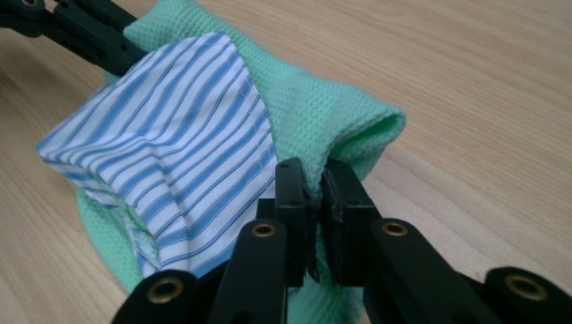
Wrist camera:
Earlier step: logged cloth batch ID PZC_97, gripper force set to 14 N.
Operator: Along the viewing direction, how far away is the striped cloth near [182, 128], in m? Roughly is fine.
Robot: The range from the camera to the striped cloth near [182, 128] is 0.14 m.
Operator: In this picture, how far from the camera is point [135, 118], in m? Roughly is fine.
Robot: The distance from the camera to point [135, 118] is 0.13 m.
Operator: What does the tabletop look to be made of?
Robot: It looks like wood or a wood-effect laminate.
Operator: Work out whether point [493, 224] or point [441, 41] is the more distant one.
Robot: Between point [493, 224] and point [441, 41], the one lying at greater depth is point [441, 41].
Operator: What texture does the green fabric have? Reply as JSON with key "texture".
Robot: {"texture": "waffle-like"}
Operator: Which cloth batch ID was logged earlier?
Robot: The logged cloth batch ID was PZC_97.
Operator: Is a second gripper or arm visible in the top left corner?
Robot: Yes, part of another black gripper or arm is visible in the top left corner.
